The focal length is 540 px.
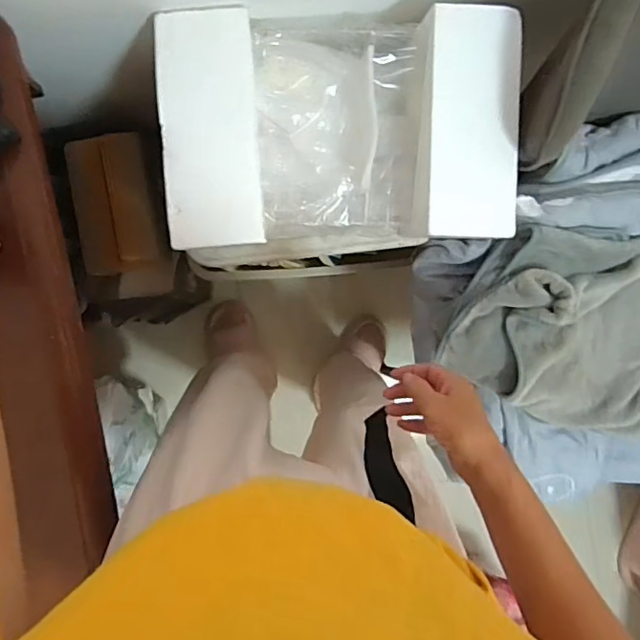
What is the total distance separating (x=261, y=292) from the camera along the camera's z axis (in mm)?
1770

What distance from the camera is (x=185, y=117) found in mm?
617

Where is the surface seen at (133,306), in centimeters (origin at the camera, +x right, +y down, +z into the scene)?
(-40.7, -3.6, 115.3)

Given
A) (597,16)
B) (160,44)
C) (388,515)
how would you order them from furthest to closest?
(160,44) > (597,16) > (388,515)

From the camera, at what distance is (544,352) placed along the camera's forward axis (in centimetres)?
73.9

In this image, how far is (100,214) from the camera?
36.61 inches

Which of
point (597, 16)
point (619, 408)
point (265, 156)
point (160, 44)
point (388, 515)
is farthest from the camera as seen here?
point (619, 408)

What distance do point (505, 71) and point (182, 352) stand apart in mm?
1088

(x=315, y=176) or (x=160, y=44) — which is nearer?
(x=160, y=44)

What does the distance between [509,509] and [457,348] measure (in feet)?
1.12

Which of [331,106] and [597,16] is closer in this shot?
[597,16]

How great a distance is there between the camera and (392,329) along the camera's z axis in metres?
1.45

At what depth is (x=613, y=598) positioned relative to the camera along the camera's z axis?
1.55m

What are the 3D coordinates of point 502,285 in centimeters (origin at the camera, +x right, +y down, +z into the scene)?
(24.6, -5.2, 74.4)

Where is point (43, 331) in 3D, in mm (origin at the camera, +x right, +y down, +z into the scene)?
(-288, 9, 552)

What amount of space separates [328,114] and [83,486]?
0.53 m

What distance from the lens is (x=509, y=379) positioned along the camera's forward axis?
0.74 m

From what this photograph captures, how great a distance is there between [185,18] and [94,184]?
421 mm

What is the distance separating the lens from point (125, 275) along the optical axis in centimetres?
109.9

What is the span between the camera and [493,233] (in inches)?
26.42

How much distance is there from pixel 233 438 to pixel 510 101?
0.51m

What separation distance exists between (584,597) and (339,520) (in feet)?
0.64

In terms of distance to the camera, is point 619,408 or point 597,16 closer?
point 597,16
